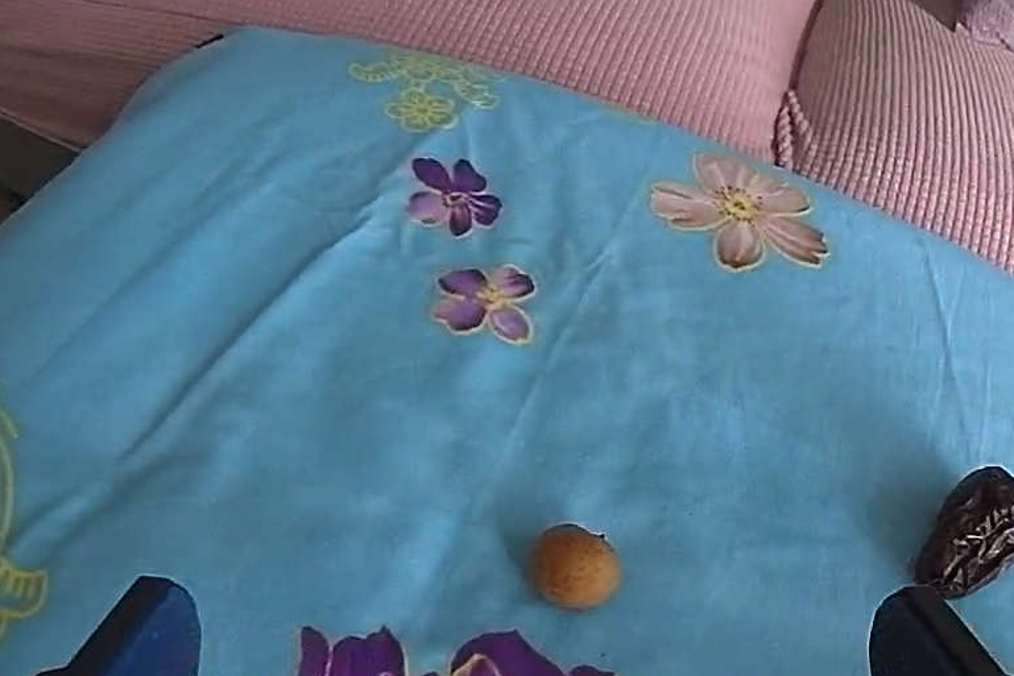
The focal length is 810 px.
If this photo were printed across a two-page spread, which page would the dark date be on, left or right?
right

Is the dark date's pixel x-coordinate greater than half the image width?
yes

